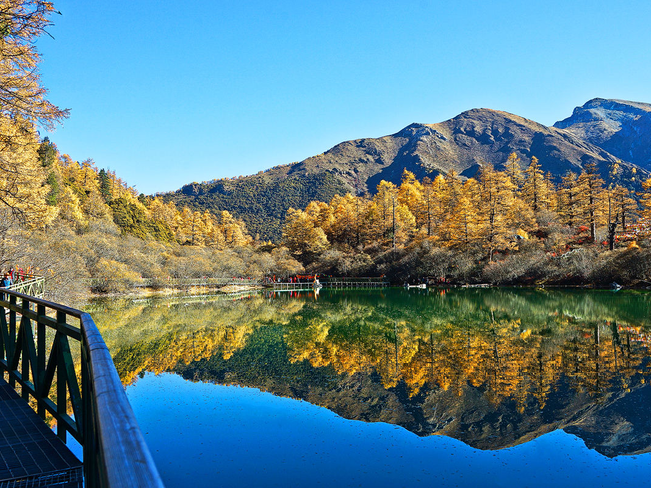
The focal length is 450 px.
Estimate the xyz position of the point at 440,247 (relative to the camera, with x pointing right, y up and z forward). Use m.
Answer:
(11.98, -0.41, 46.72)

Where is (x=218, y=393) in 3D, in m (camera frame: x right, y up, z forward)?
(-2.35, -3.27, 10.00)

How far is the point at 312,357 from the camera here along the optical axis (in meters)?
13.0

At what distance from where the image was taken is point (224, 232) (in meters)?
80.5

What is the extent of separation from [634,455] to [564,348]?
6.90 m

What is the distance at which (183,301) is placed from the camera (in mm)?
33083

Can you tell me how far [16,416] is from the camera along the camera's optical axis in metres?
4.01

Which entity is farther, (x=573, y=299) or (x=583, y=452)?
(x=573, y=299)

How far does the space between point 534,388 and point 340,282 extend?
42.1 m

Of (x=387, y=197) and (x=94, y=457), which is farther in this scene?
(x=387, y=197)

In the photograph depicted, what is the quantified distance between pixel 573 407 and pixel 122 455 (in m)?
8.69

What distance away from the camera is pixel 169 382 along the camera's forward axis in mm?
10889

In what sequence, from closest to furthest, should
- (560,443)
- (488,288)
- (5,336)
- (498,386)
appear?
1. (5,336)
2. (560,443)
3. (498,386)
4. (488,288)

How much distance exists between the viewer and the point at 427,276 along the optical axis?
47.4 meters

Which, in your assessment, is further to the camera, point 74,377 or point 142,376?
point 142,376

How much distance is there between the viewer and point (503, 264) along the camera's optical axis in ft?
135

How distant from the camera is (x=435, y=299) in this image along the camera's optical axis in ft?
99.4

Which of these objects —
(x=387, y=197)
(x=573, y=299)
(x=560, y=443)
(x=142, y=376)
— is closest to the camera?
(x=560, y=443)

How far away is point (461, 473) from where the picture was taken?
593 cm

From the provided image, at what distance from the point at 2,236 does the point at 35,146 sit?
357 centimetres

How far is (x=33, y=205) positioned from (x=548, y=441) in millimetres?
22140

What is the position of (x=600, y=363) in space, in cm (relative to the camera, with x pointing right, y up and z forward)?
(665, -290, 1071)

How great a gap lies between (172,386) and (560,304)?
2115 cm
